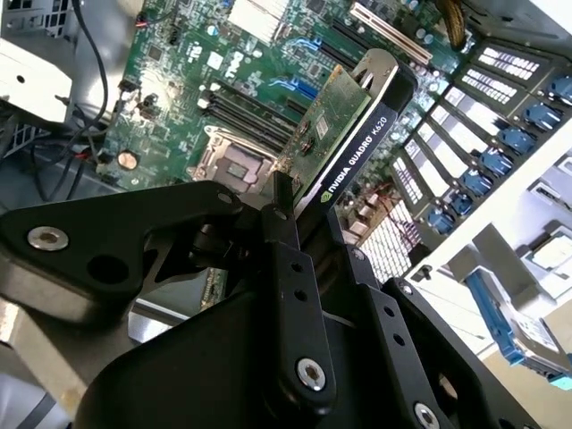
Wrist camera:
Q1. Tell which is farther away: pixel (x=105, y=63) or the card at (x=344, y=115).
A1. Pixel (x=105, y=63) lies farther out.

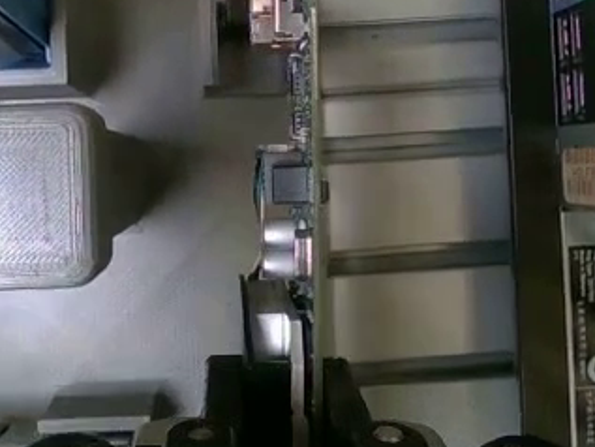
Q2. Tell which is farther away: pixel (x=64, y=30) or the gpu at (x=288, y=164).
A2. Pixel (x=64, y=30) lies farther out.

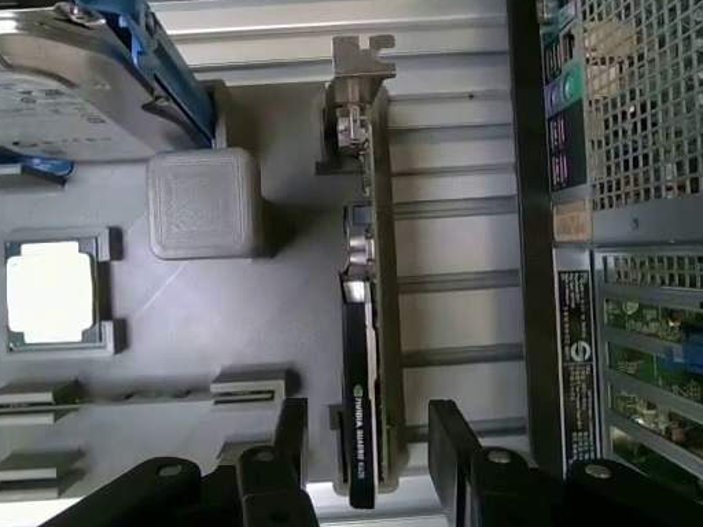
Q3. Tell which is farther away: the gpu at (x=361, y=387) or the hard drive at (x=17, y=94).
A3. The gpu lies farther out.

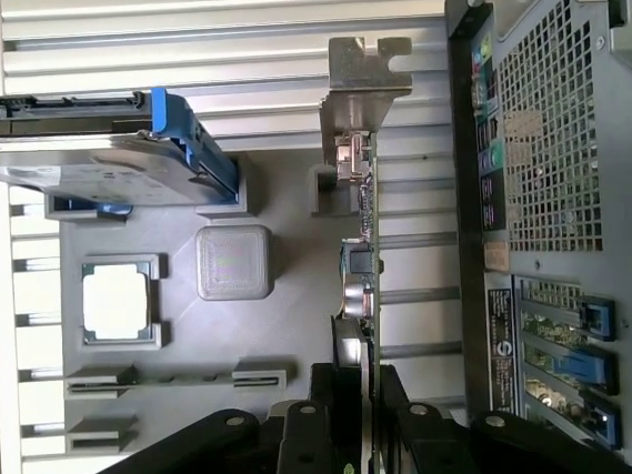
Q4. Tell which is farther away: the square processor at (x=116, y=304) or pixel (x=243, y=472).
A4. The square processor at (x=116, y=304) lies farther out.

